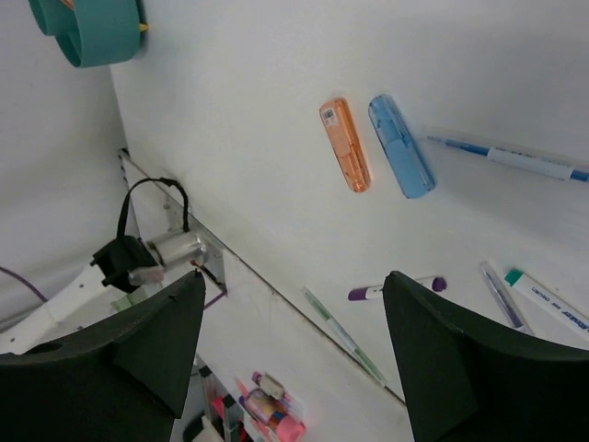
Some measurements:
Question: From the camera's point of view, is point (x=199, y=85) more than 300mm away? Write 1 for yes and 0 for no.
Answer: 1

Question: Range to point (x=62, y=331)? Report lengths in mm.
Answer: Looks like 559mm.

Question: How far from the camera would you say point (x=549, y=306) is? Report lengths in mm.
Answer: 246mm or so.

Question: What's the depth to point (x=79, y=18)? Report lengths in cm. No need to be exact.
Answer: Depth: 45cm.

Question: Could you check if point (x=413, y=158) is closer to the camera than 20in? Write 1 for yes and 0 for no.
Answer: 1

